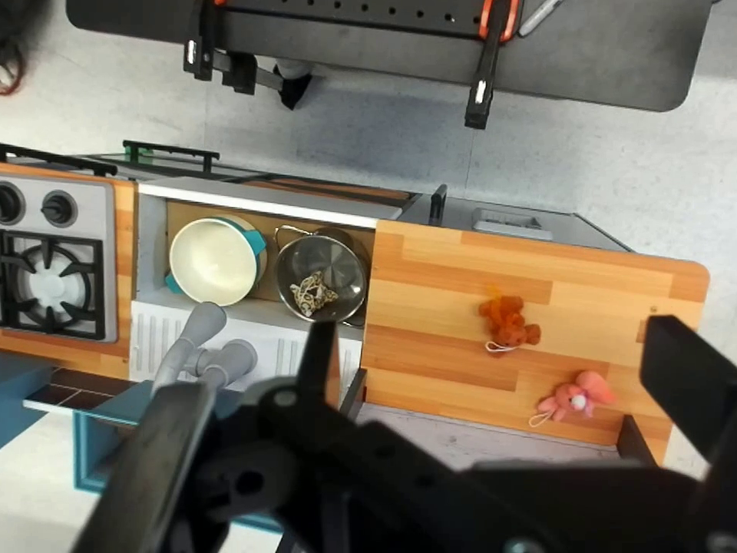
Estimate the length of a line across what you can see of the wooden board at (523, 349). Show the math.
Real size ≈ 24.3 cm
Edge pixels: (508, 427), (545, 242)
Size in pixels = √((545 - 508)² + (427 - 242)²) = 189 px
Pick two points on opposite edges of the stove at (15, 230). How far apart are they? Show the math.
Real size ≈ 22.6 cm
Edge pixels: (6, 327), (21, 177)
Size in pixels = √((21 - 6)² + (327 - 177)²) = 151 px
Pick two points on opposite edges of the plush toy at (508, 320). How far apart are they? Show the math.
Real size ≈ 6.7 cm
Edge pixels: (501, 296), (516, 348)
Size in pixels = √((516 - 501)² + (348 - 296)²) = 54 px
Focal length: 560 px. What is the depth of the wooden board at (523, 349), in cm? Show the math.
Depth = focal length · real size / size in pixels = 560 · 24.3 / 189 = 72.0 cm
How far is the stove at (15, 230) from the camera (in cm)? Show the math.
Depth = focal length · real size / size in pixels = 560 · 22.6 / 151 = 83.8 cm
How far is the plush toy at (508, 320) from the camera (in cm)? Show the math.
Depth = focal length · real size / size in pixels = 560 · 6.7 / 54 = 69.5 cm
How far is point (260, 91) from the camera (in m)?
1.290
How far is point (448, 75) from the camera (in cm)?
57.0
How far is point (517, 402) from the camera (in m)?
0.718
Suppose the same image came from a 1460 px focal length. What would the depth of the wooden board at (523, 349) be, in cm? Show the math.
Depth = focal length · real size / size in pixels = 1460 · 24.3 / 189 = 187.7 cm
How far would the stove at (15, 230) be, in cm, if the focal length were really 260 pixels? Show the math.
Depth = focal length · real size / size in pixels = 260 · 22.6 / 151 = 38.9 cm
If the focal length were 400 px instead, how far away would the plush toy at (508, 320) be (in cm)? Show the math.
Depth = focal length · real size / size in pixels = 400 · 6.7 / 54 = 49.6 cm
